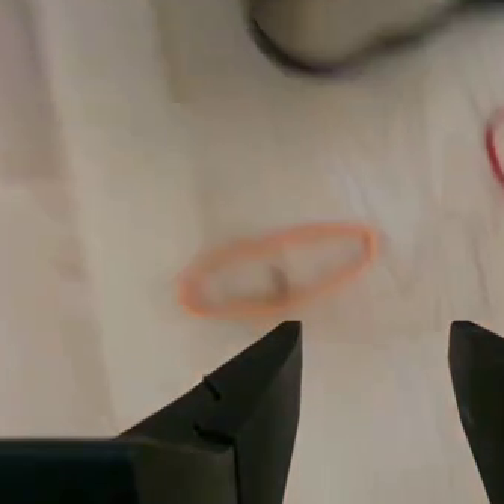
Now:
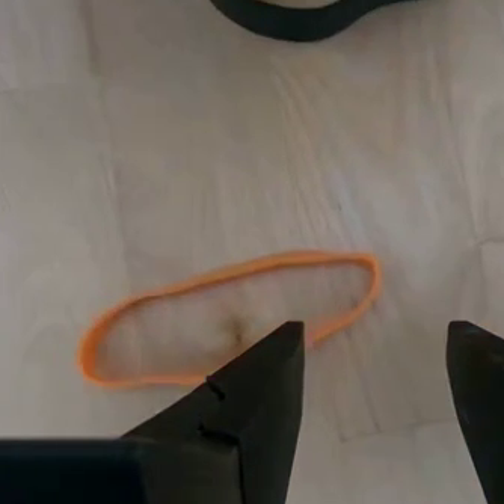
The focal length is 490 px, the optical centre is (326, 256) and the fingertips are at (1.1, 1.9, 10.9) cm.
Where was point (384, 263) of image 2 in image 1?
[375, 233]
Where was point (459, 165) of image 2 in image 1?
[427, 166]
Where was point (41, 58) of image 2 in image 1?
[136, 87]
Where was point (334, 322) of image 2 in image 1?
[343, 273]
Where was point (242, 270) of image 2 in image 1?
[283, 241]
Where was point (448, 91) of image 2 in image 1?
[421, 114]
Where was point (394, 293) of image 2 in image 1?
[382, 253]
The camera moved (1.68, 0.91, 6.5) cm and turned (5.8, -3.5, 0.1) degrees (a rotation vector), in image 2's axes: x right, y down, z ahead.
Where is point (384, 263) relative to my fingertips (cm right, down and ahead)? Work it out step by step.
Match in image 1: (375, 233)
Lens distortion: small
With the camera's turn undone = (375, 233) rotated by (-5.8, 3.5, -0.1) degrees = (406, 283)
Disparity in x = 406 − 384 = 22 px
Pixels from centre = 406 − 326 = 80 px
Depth = (focal length × move right − pixels from centre × move ahead) ÷ disparity = (490 × 1.68 − 80 × 6.5) ÷ 22 = (823.2 − 520) ÷ 22 = 303.2 ÷ 22 = 13.8 cm
Right of the camera = (x − centre x) × depth ÷ focal length = (384 − 326) × 13.8 ÷ 490 = 1.6 cm
Down from the camera = (y − centre y) × depth ÷ focal length = (263 − 256) × 13.8 ÷ 490 = 0.2 cm
Offset = (right, down, depth) − fingertips = (1.6, 0.2, 13.8) − (1.1, 1.9, 10.9) = (0.5, -1.7, 2.9) cm
Between the fingers? no
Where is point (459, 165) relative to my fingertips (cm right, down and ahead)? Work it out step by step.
Match in image 1: (427, 166)
Lens distortion: small
With the camera's turn undone = (427, 166) rotated by (-5.8, 3.5, -0.1) degrees = (457, 215)
Disparity in y = 215 − 165 = 50 px
Pixels from centre = 215 − 256 = -41 px
Depth = (focal length × move down − pixels from centre × move ahead) ÷ disparity = (490 × 0.91 − (-41) × 6.5) ÷ 50 = (445.9 − (-266.5)) ÷ 50 = 712.4 ÷ 50 = 14.2 cm
Right of the camera = (x − centre x) × depth ÷ focal length = (459 − 326) × 14.2 ÷ 490 = 3.9 cm
Down from the camera = (y − centre y) × depth ÷ focal length = (165 − 256) × 14.2 ÷ 490 = -2.6 cm
Offset = (right, down, depth) − fingertips = (3.9, -2.6, 14.2) − (1.1, 1.9, 10.9) = (2.8, -4.5, 3.3) cm
Between the fingers? no
